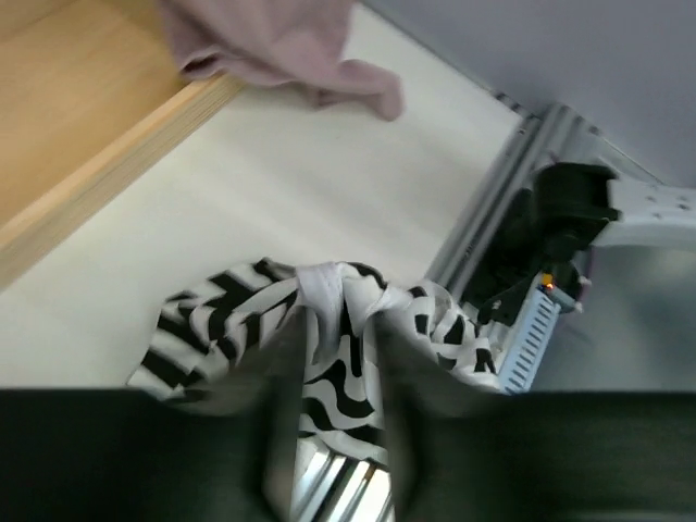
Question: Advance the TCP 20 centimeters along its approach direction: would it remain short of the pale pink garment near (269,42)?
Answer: Yes.

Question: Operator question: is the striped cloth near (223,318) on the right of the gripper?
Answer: No.

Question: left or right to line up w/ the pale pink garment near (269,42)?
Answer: left

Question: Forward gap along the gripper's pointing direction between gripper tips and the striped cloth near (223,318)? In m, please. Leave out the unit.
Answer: 0.133

